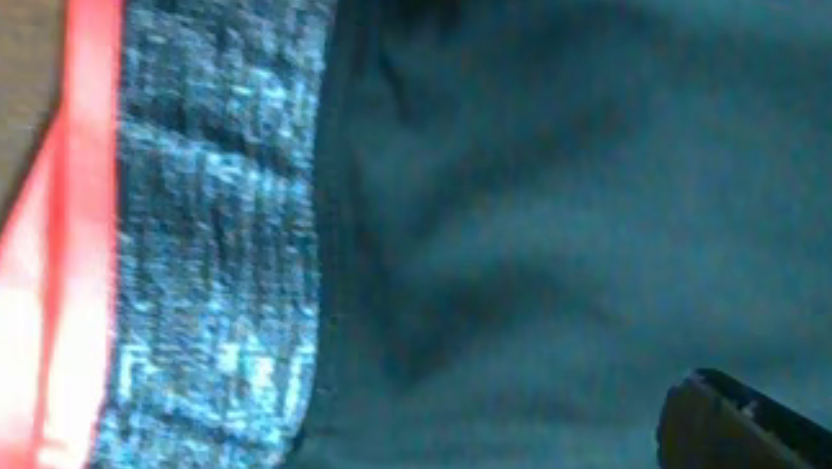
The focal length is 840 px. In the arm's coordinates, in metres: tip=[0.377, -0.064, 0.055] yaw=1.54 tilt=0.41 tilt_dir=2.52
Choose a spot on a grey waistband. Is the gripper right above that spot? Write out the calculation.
Grey waistband: pixel (222, 173)
Spot straight below the gripper: (235, 295)
Offset right in the image ≈ -0.001 m
Offset up in the image ≈ 0.019 m
Image right, in the arm's axes = (cos(yaw), sin(yaw)) = (cos(1.54), sin(1.54)) = (0.031, 1.000)
Image up, in the arm's axes = (-sin(yaw), cos(yaw)) = (-1.000, 0.031)
Move = offset right × image right + offset up × image up = -0.001 × (0.031, 1.000) + 0.019 × (-1.000, 0.031) = (-0.019, 0.000) m
New position = tip + move = (0.377, -0.064) + (-0.019, 0.000) = (0.358, -0.064) m
Length of the move = √((-0.019)² + 0.000²) = 0.019 m
Lined up (within 0.02 m)? 0.019 < 0.02, so yes
